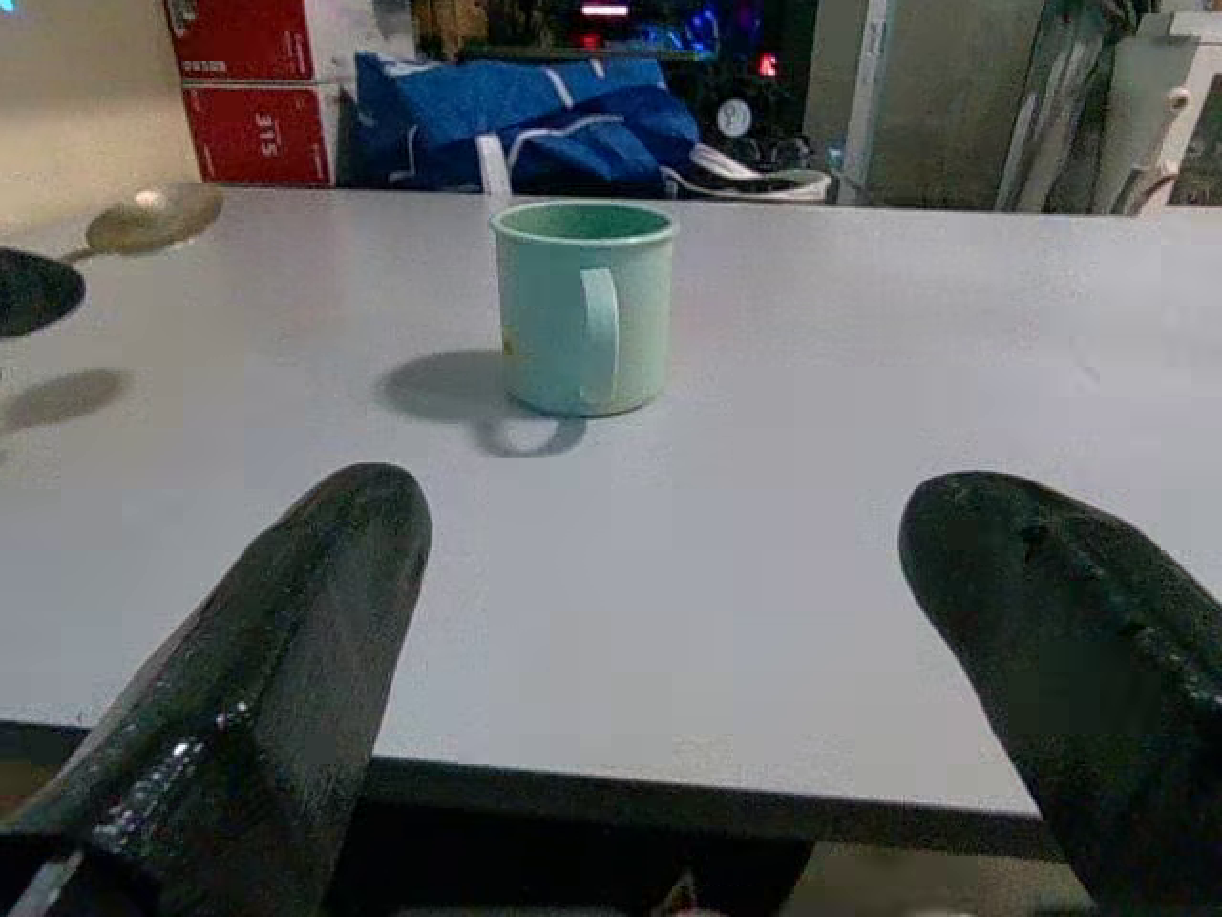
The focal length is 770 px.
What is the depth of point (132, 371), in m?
0.383
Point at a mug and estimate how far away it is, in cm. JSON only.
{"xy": [583, 268], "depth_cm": 30.8}
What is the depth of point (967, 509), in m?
0.088
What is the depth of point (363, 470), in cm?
9.4
